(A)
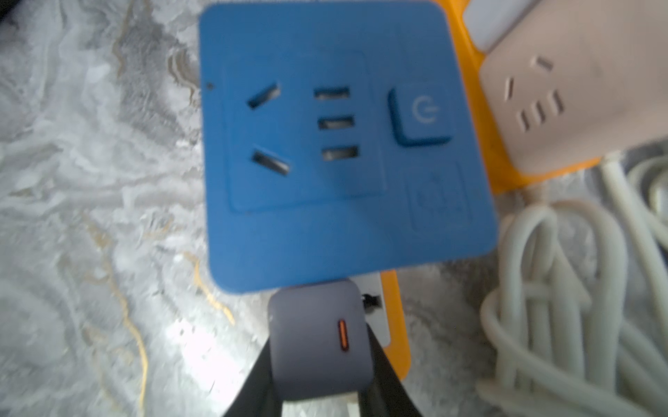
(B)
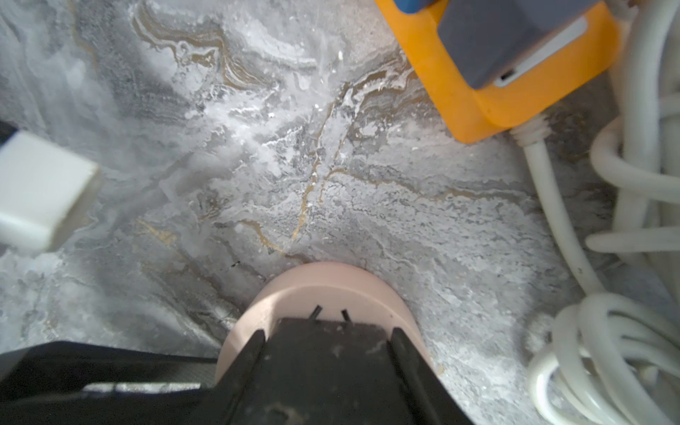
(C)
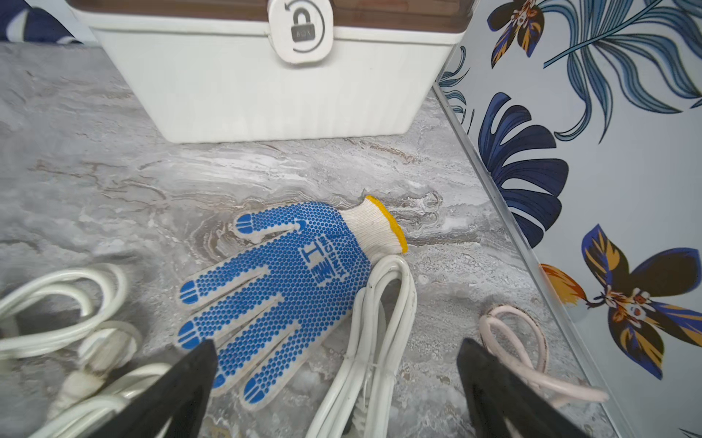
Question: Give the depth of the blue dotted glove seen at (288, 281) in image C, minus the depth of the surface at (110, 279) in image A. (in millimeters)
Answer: 109 mm.

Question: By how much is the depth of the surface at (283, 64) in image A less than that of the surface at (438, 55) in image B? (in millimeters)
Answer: 25 mm.

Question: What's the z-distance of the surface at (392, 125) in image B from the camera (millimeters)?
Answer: 124 mm.

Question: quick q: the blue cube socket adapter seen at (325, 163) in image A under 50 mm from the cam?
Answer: No.

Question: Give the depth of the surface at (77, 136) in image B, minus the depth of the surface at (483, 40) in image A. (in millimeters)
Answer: 38 mm.

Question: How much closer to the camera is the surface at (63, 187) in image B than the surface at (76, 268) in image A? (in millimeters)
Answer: 59 mm.

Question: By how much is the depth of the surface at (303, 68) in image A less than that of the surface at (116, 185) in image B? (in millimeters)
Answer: 68 mm.

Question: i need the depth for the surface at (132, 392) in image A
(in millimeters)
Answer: 117 mm.

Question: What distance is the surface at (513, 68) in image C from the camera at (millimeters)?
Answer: 356 mm.

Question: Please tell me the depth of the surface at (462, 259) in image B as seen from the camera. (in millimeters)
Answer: 126 mm.

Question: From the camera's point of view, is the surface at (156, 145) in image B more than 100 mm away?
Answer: Yes.

